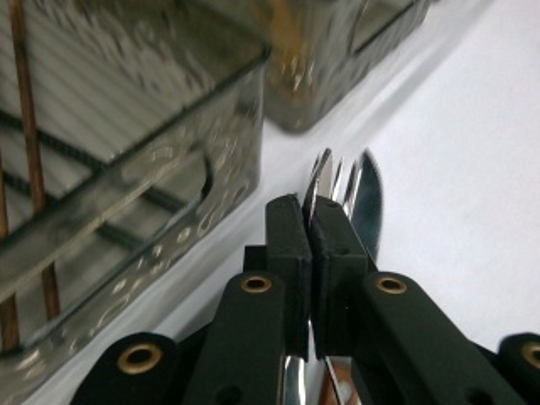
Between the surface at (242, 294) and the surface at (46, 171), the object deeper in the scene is the surface at (46, 171).
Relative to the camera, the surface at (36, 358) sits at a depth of 11.8 cm.
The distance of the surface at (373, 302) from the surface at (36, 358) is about 11.3 cm.
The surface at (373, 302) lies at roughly 6.7 cm from the camera.
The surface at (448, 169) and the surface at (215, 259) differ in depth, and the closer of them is the surface at (215, 259).
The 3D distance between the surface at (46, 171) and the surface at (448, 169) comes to 20.5 cm.
